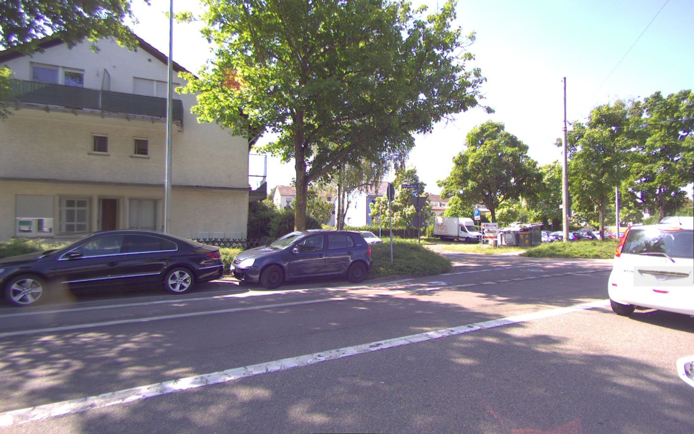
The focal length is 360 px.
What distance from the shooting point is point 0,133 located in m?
14.7

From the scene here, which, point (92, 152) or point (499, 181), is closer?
point (92, 152)

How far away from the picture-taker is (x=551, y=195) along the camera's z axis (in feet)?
200

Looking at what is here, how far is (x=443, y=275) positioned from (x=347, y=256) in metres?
3.38

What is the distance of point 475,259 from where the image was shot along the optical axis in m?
17.2

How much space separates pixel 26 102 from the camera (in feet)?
45.8

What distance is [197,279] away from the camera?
8.69m

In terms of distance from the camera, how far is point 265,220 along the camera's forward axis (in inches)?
726

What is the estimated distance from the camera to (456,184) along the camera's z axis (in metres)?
27.2

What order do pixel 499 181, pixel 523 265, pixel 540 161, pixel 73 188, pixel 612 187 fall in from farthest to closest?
pixel 540 161 > pixel 499 181 > pixel 612 187 > pixel 73 188 > pixel 523 265

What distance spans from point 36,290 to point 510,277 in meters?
11.4

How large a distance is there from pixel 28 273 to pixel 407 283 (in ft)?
27.3

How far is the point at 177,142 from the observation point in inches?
677

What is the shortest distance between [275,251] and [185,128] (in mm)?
11187

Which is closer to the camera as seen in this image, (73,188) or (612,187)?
(73,188)

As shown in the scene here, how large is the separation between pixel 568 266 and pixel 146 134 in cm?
1889

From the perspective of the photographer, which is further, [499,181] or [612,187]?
[499,181]

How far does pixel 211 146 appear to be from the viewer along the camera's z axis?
17.8m

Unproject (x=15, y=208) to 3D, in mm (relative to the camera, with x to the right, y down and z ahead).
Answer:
(-13989, -447, 14878)

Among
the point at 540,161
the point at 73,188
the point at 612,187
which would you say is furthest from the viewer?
the point at 540,161

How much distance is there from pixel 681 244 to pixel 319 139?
35.3ft

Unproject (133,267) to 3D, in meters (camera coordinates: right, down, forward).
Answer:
(-4.74, 1.01, 7.82)

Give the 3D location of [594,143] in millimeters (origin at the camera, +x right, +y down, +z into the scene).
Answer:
(16345, -4871, 23734)
